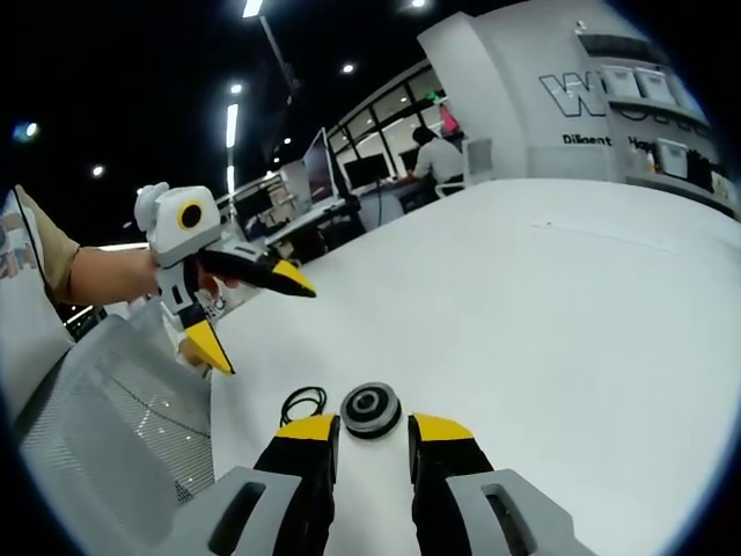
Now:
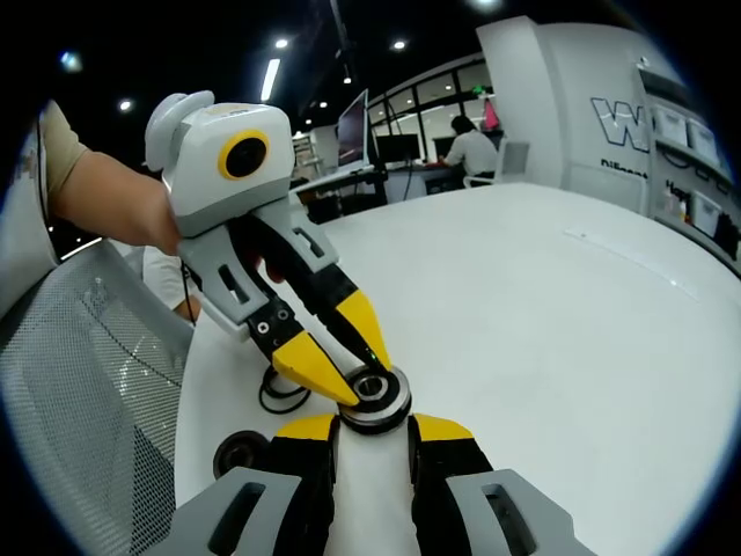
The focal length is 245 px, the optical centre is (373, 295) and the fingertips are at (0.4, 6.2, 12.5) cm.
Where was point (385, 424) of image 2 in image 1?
[382, 427]
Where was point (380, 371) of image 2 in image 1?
[372, 388]
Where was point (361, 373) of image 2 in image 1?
[357, 393]
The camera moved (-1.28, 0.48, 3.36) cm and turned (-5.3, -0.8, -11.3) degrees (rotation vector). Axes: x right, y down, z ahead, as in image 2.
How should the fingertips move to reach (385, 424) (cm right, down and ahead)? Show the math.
In image 1: (382, 427)
Lens distortion: too large to triangulate
Depth ≈ 11.5 cm
Right of the camera ≈ 0.6 cm
Down from the camera ≈ 6.7 cm
Offset = (right, down, depth) - fingertips = (0.6, 6.7, 11.5) - (0.4, 6.2, 12.5) = (0.2, 0.5, -1.0) cm
Between the fingers? yes
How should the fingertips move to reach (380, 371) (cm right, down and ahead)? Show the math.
In image 1: (372, 388)
Lens distortion: small
With the camera's turn undone = (372, 388) rotated by (5.3, 0.8, 11.3) degrees = (360, 361)
Parallax in x = 360 - 380 = -20 px
Pixels from centre = 360 - 373 = -13 px
Depth = (focal length × move right - pixels from centre × move ahead) / parallax = (245 × (-1.28) - (-13) × 3.36) / (-20) = (-313.6 - (-43.68)) / (-20) = -269.92 / (-20) = 13.5 cm
Right of the camera = (x - centre x) × depth / focal length = (380 - 373) × 13.5 / 245 = 0.4 cm
Down from the camera = (y - centre y) × depth / focal length = (371 - 295) × 13.5 / 245 = 4.2 cm
Offset = (right, down, depth) - fingertips = (0.4, 4.2, 13.5) - (0.4, 6.2, 12.5) = (0.0, -2.0, 1.0) cm
Between the fingers? no
